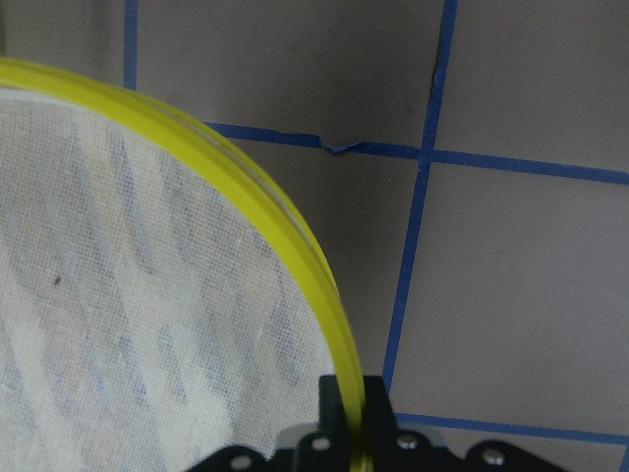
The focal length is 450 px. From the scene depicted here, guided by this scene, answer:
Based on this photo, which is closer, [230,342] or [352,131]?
[230,342]

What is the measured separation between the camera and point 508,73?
0.347m

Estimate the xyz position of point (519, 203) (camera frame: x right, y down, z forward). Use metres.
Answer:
(0.162, -0.024, 0.371)

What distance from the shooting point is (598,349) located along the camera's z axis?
40.0cm

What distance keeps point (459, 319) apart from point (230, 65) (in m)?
0.283

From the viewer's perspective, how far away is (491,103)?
13.89 inches

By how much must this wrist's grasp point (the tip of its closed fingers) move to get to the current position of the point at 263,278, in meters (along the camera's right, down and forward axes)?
(-0.032, -0.043, 0.008)

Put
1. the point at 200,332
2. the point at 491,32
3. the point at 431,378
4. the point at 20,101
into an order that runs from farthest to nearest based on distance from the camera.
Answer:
the point at 431,378, the point at 491,32, the point at 200,332, the point at 20,101

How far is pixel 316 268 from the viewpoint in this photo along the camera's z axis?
131mm

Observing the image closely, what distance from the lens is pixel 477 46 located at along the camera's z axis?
34.3cm

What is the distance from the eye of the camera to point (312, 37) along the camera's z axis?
344 millimetres

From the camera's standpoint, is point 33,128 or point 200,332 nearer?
point 33,128

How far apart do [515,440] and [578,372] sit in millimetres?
86

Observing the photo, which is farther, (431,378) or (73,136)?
(431,378)

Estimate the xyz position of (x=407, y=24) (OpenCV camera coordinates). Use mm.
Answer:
(65, -157, 340)

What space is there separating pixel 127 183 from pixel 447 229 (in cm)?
27.9

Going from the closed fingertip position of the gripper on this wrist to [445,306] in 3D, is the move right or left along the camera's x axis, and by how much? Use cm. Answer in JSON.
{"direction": "right", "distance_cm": 9.7}

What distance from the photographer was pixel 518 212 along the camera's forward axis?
373mm

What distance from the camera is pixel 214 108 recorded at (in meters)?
0.357

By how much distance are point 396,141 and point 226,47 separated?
0.149 meters

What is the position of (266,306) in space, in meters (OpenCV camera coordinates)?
(-0.020, 0.028, 0.171)

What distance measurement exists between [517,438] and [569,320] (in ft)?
0.406

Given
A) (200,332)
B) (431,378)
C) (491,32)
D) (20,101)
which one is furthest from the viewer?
(431,378)

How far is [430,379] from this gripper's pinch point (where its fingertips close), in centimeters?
27.5

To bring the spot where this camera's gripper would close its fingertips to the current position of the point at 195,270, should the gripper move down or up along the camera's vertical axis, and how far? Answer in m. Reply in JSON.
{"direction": "up", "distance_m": 0.046}

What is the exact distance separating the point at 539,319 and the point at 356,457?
0.311 m

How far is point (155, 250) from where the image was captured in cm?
16.8
